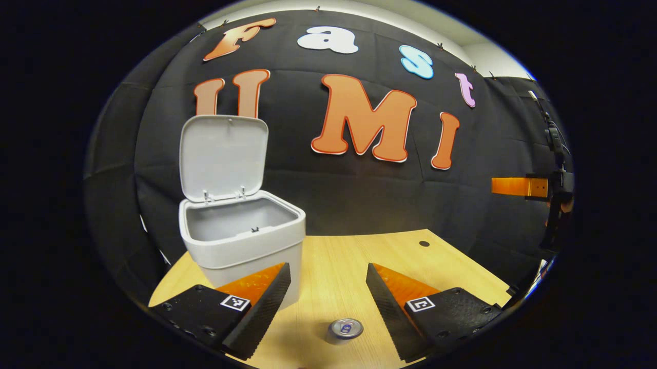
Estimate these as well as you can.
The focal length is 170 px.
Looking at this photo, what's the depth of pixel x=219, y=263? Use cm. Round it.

Around 17 cm

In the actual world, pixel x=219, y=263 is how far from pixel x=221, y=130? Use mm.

Around 291 mm

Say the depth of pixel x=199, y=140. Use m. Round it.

Around 0.25 m

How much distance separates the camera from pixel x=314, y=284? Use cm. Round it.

Around 40 cm

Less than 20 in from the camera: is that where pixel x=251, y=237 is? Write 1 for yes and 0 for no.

1

